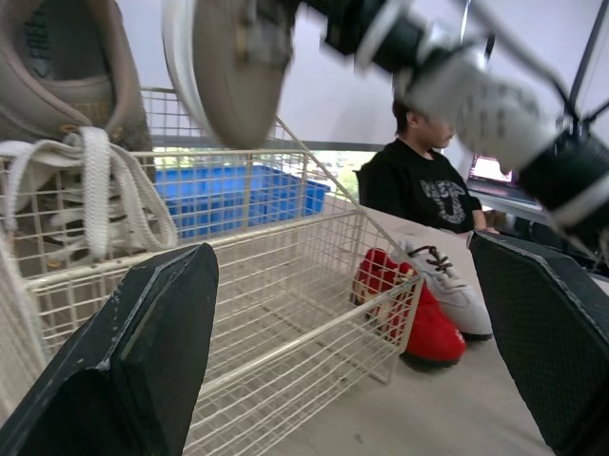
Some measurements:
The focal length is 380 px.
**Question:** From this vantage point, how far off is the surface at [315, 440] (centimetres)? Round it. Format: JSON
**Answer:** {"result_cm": 25}

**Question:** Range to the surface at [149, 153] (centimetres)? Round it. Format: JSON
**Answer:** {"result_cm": 24}

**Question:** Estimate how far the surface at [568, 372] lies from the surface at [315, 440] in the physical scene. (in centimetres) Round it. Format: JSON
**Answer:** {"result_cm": 23}

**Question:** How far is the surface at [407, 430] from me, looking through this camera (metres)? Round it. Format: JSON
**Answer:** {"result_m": 0.27}

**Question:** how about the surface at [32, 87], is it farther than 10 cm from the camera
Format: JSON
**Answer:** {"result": true}

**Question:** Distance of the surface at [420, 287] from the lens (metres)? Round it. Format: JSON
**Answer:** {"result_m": 0.33}

